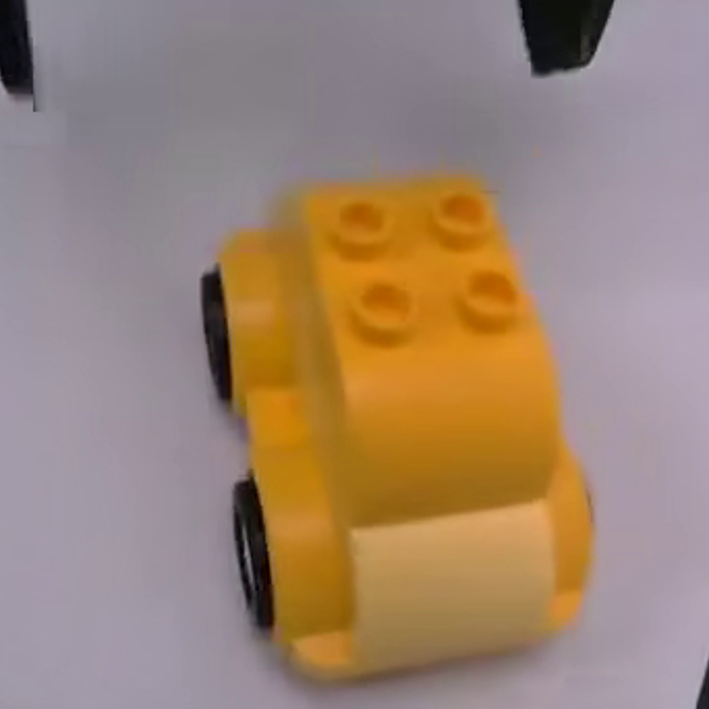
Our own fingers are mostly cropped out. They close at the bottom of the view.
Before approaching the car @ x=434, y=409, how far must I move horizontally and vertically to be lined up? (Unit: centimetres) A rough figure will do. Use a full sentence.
To face the car @ x=434, y=409 head-on, the hand should translate 2 cm right and 2 cm up.
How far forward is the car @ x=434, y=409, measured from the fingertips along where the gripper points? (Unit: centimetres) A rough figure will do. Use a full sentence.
The remaining forward travel before the fingers are even with the car @ x=434, y=409 is 4 cm.
